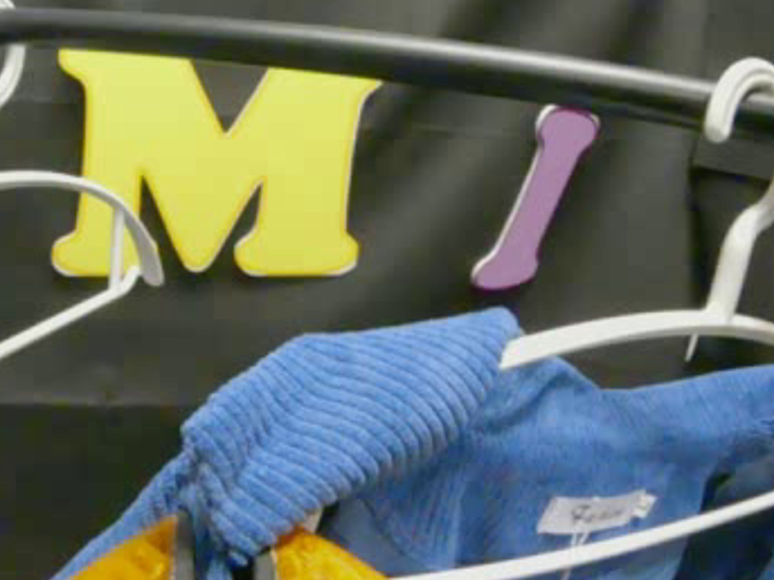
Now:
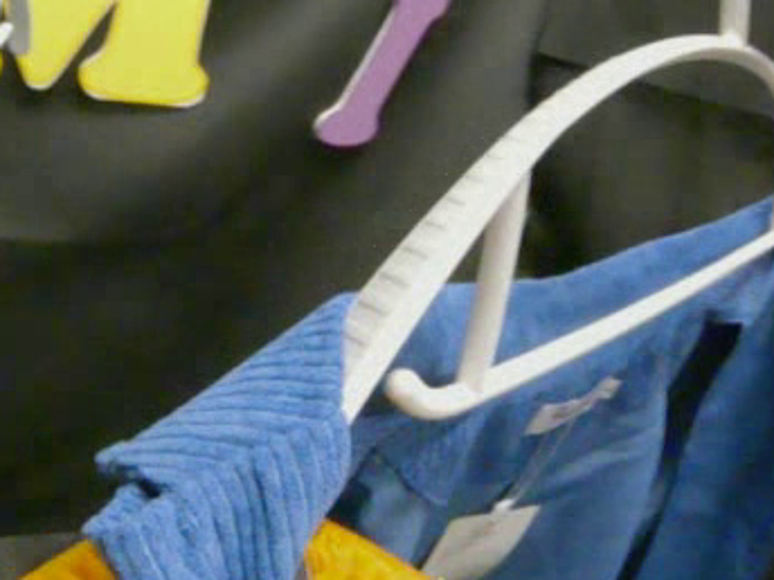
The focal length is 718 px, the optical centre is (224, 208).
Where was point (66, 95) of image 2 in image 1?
[224, 274]
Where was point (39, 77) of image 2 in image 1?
[196, 260]
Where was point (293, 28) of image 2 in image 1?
[440, 182]
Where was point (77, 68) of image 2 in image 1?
[232, 248]
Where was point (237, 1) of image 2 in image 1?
[380, 165]
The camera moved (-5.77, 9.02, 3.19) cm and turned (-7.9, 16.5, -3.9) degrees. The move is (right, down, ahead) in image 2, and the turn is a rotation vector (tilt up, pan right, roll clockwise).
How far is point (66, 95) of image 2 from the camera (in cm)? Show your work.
Same point in image 1: (224, 274)
Lens distortion: too large to triangulate
Depth ~ 67.0 cm
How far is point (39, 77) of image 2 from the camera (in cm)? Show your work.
Same point in image 1: (196, 260)
Lens distortion: too large to triangulate
Depth ~ 65.0 cm
